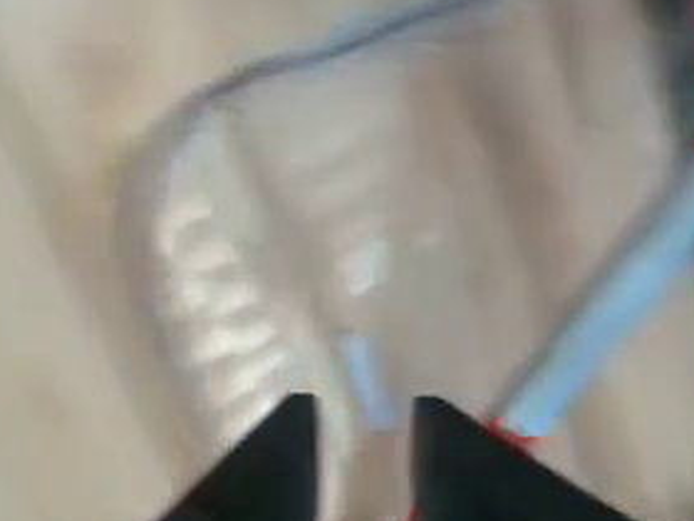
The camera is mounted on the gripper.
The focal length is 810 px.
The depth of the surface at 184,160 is 260 mm.
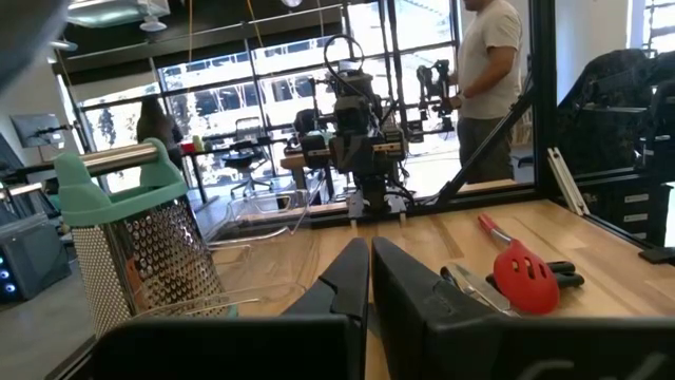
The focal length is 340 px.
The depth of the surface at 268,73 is 4159 mm.
